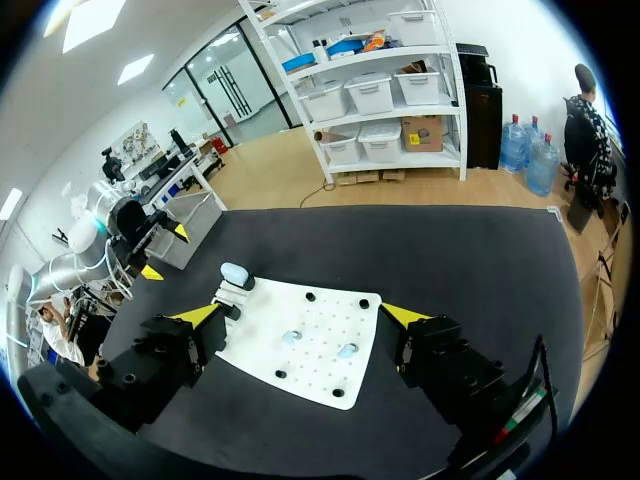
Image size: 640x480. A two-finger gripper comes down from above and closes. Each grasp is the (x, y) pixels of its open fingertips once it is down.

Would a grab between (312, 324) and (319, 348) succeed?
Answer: No

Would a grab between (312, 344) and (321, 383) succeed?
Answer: No

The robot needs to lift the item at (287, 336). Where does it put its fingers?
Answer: [[290, 327], [294, 347]]

